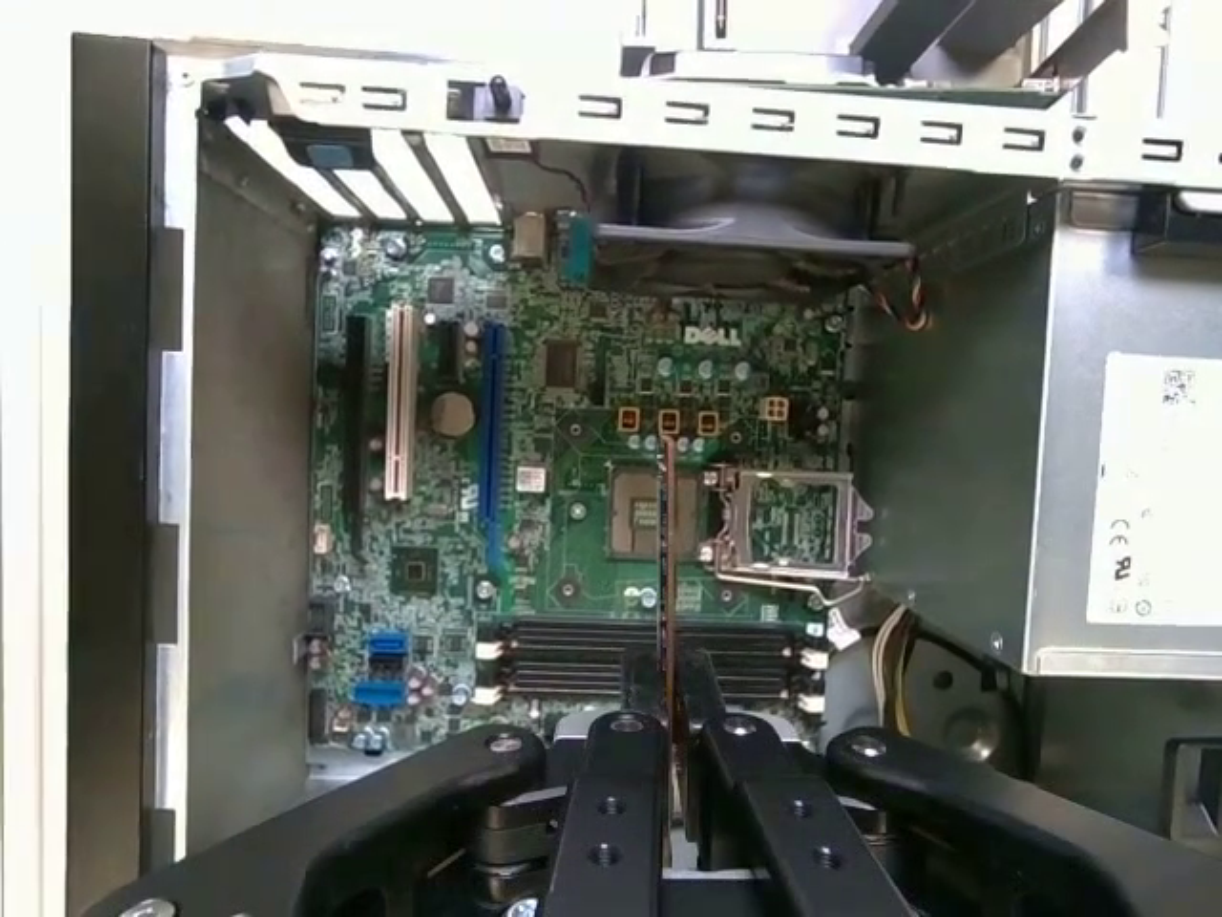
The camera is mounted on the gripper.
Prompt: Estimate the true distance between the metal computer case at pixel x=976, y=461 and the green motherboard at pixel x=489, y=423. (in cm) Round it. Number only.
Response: 20

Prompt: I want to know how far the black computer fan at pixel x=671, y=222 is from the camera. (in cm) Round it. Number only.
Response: 21

